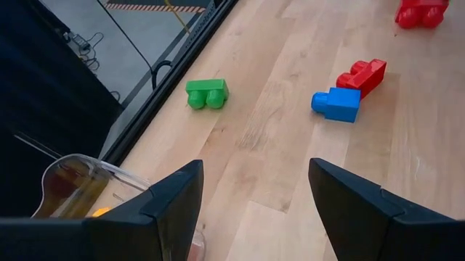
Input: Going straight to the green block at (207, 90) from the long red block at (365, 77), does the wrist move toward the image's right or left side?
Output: Left
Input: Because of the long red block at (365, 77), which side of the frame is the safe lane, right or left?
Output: Left
